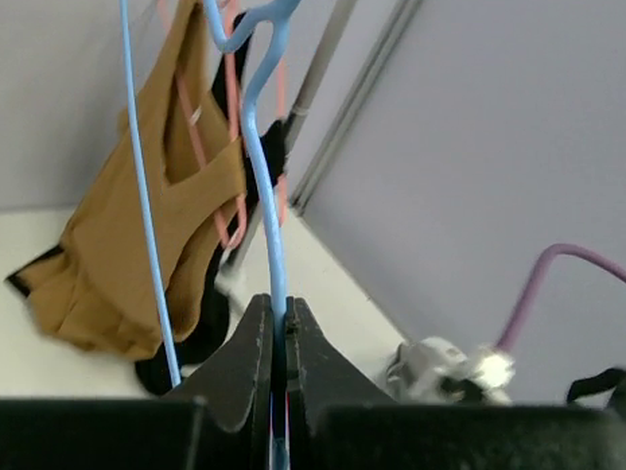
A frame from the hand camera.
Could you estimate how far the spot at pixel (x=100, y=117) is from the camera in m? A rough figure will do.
Maybe 0.72 meters.
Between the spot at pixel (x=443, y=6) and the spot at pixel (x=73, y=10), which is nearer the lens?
It looks like the spot at pixel (x=73, y=10) is nearer.
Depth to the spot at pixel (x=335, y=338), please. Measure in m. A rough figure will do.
That's 0.84 meters.
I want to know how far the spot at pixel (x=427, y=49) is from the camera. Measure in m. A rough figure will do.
It's about 0.93 meters away.
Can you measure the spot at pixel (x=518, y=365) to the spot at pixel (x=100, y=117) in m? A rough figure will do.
It comes to 0.76 meters.
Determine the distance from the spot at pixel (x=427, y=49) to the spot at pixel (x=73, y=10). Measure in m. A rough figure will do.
The distance is about 0.58 meters.
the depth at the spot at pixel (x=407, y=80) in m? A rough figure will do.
About 0.96 meters.
